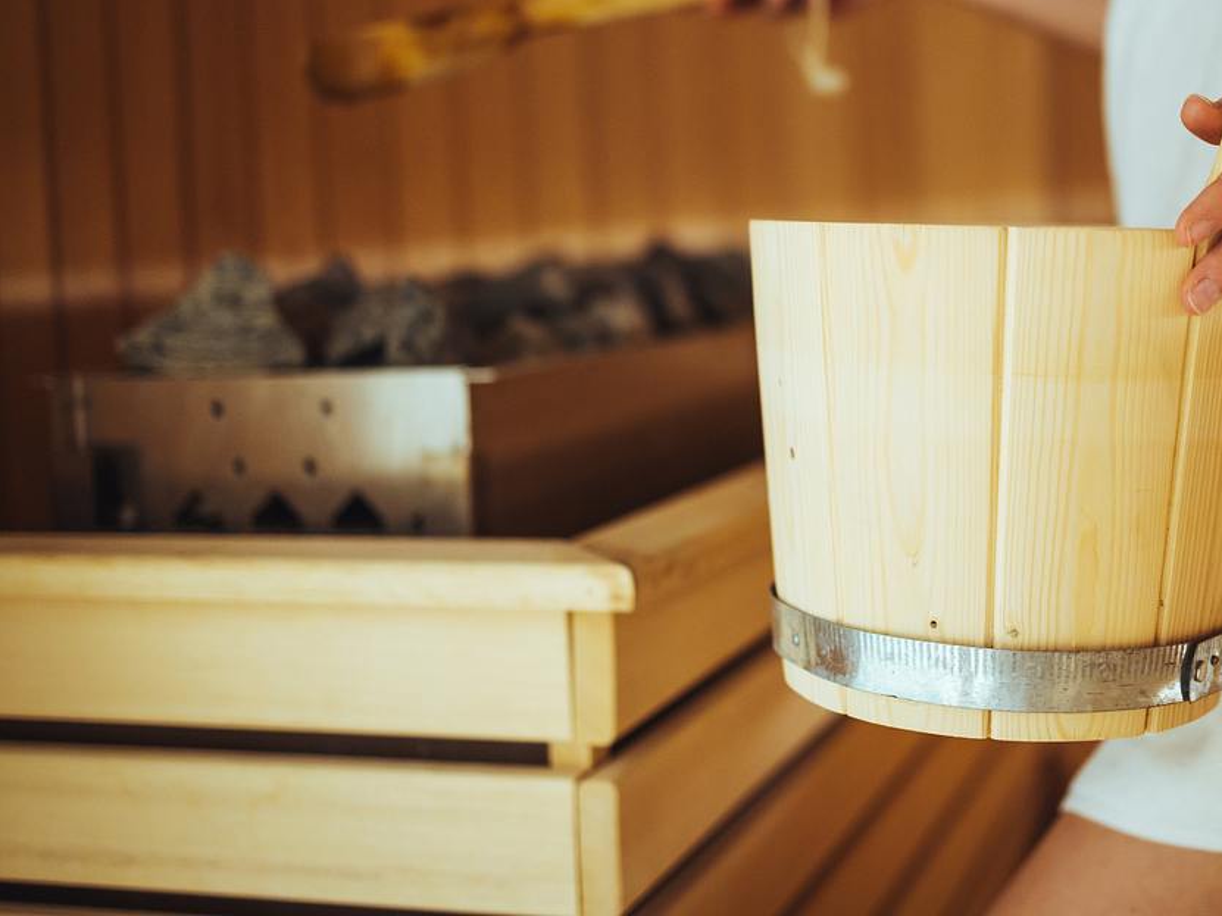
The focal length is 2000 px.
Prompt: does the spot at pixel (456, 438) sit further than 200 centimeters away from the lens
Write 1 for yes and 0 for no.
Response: 0

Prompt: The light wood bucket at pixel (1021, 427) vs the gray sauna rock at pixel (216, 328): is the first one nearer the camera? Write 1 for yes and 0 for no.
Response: 1

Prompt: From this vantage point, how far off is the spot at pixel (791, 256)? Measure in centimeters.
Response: about 88.1 centimeters

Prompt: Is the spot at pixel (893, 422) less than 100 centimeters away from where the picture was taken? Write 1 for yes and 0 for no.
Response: 1

